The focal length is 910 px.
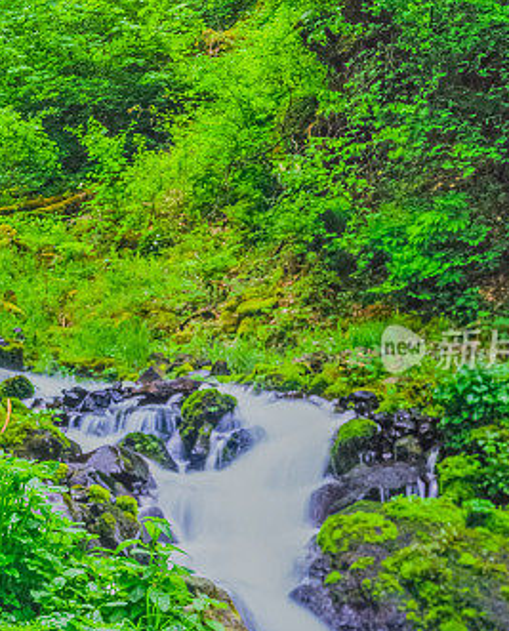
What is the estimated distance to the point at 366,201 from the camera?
31.2 feet

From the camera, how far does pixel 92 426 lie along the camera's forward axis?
7945 millimetres

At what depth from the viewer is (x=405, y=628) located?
18.7ft

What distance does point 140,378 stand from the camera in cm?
892

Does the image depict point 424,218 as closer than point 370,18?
Yes

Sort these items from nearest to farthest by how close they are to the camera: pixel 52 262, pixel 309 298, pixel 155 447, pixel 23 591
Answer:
1. pixel 23 591
2. pixel 155 447
3. pixel 309 298
4. pixel 52 262

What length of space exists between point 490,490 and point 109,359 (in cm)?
428

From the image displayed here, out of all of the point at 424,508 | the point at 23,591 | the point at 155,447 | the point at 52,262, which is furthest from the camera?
the point at 52,262

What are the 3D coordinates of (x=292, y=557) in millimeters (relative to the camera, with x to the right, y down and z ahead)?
(255, 1716, 6522)

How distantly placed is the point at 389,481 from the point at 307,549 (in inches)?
31.3

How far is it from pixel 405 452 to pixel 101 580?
10.6 feet

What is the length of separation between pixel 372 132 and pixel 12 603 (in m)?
6.78

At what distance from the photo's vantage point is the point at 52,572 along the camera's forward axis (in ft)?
14.8

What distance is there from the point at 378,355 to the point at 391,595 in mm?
2883

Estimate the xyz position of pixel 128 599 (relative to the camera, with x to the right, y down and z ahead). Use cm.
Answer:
(-56, 127, 401)

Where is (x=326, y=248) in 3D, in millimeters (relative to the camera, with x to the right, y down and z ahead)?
(702, -671, 9525)

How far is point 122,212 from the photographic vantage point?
12.2 m

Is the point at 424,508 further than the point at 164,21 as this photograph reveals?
No

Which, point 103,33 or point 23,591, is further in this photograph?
point 103,33

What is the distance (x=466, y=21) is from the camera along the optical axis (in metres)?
8.30

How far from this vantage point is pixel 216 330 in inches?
382

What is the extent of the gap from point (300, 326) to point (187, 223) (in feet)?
10.8

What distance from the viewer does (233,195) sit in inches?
445
